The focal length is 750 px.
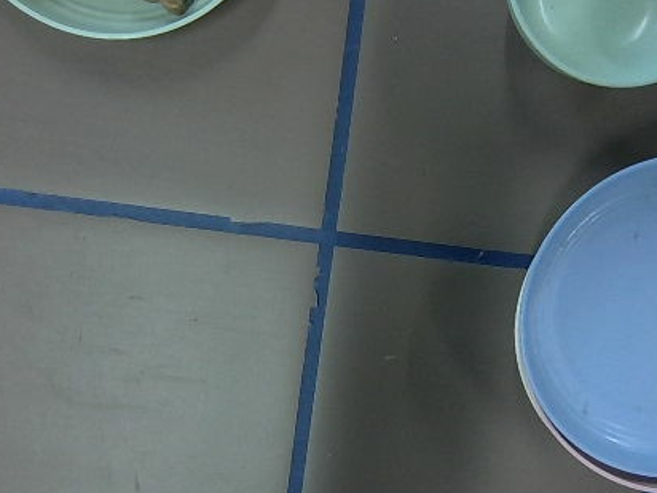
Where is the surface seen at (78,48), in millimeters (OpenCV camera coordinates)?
(-156, -124, 478)

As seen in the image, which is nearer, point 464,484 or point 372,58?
point 372,58

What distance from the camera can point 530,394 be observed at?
0.47 metres

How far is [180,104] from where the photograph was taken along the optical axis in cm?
48.1

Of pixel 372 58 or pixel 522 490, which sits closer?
pixel 372 58

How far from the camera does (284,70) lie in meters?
0.48

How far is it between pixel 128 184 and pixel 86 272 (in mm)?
64

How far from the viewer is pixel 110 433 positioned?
1.659 ft

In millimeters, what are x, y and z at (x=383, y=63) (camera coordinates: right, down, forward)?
(35, -116, 477)

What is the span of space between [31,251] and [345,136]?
21.8 centimetres

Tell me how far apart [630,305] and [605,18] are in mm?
182

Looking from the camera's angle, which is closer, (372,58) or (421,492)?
(372,58)

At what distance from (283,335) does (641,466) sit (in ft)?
0.82

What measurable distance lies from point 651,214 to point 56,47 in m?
0.39

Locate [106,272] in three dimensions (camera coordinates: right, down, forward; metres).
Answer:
(-0.146, 0.017, 0.494)

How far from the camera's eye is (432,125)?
1.577ft

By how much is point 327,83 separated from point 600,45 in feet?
0.56

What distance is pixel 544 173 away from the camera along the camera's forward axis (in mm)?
483

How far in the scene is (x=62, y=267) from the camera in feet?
1.62

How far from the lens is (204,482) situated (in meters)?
0.51

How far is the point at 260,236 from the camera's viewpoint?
0.49m
